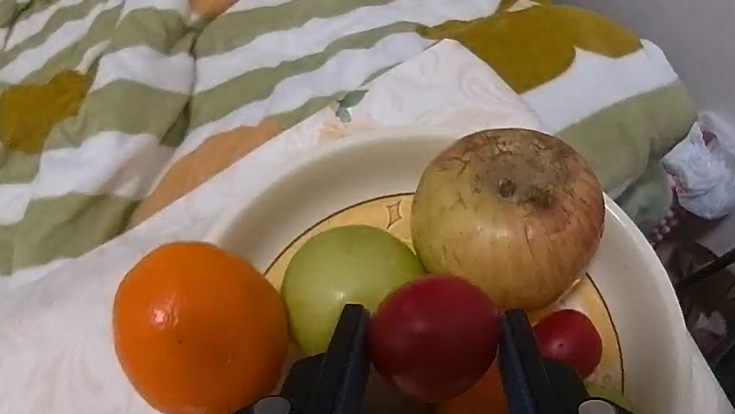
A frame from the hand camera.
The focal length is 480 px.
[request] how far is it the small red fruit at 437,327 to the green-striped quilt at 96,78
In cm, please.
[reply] ~53.1 cm
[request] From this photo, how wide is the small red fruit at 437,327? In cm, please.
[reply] ~3.0 cm
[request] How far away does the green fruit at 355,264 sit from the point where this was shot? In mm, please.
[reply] ~153 mm
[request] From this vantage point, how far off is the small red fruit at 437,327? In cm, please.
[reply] ~10.3 cm
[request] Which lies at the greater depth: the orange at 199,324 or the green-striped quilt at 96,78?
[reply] The green-striped quilt
